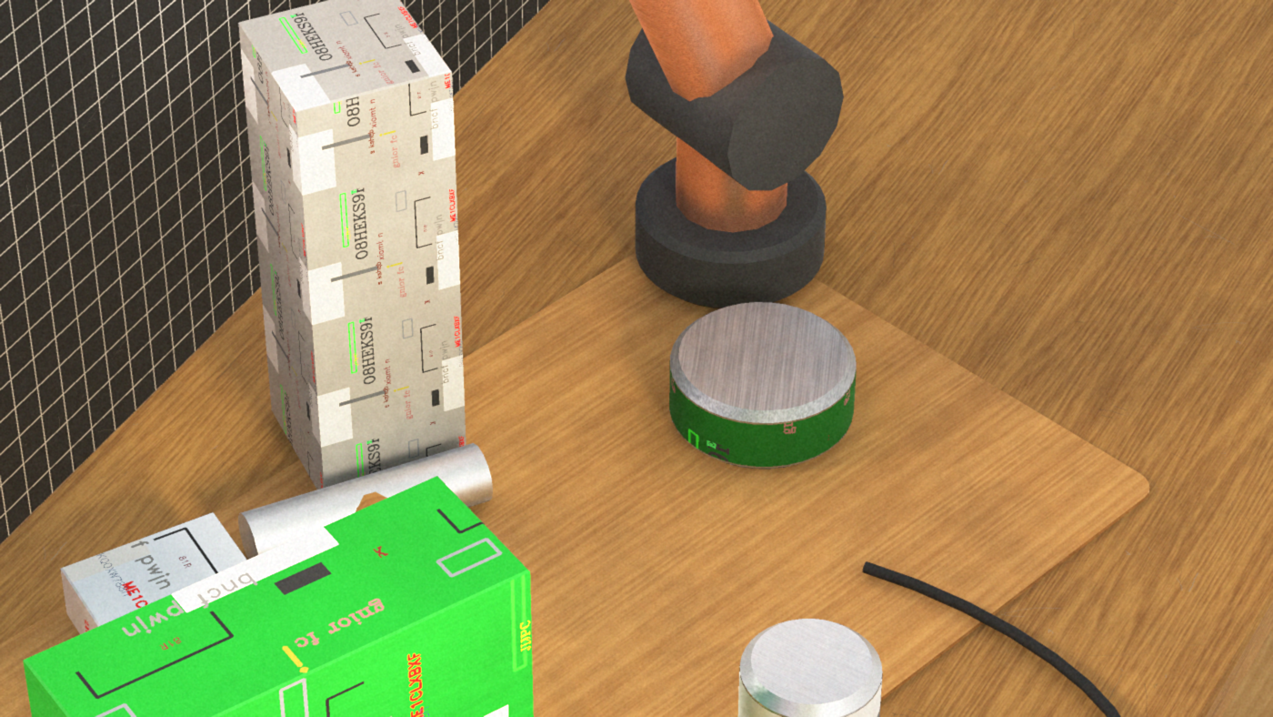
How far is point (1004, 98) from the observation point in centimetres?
178.0

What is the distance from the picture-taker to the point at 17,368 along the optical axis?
6.377 ft

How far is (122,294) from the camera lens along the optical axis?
2.02m

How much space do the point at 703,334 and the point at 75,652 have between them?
0.49m

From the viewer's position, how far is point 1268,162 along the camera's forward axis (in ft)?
5.70

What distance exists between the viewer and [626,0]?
1.85m

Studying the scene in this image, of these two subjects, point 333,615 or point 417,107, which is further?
point 417,107

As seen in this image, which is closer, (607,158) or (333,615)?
(333,615)

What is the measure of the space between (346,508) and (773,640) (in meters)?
0.28

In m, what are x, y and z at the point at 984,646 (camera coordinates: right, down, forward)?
(0.149, 0.123, 1.471)

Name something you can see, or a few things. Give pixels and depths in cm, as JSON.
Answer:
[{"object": "can", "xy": [762, 385], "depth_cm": 154.6}]

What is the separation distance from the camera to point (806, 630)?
128.7 centimetres

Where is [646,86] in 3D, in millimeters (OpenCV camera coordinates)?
(5, -127, 1606)

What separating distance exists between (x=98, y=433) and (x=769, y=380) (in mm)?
629

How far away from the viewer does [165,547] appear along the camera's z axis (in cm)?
147.2

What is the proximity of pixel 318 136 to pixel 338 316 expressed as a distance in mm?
96

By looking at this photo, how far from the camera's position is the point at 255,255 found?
215.1cm
